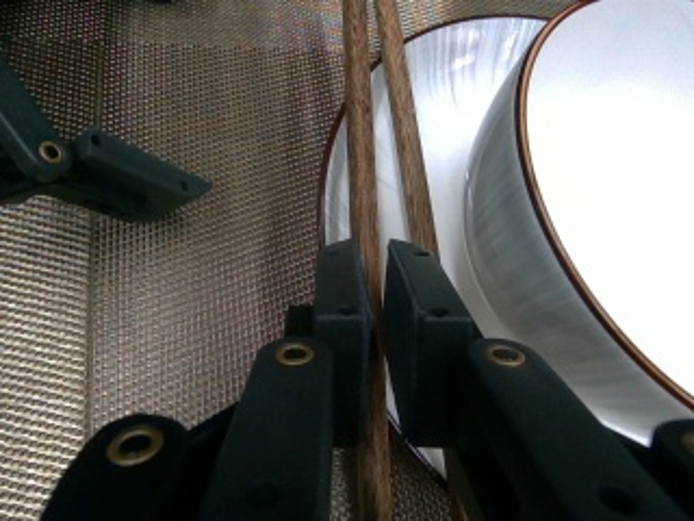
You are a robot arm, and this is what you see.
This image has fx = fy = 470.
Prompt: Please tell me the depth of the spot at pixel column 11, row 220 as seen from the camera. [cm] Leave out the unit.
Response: 14

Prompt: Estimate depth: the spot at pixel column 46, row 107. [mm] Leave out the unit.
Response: 153

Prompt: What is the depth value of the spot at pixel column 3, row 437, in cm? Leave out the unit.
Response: 12

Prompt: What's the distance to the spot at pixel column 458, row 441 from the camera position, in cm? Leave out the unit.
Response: 8

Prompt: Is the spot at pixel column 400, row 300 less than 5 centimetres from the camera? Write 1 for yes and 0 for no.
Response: 0

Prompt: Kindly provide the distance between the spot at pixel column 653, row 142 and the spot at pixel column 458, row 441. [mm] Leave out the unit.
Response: 108

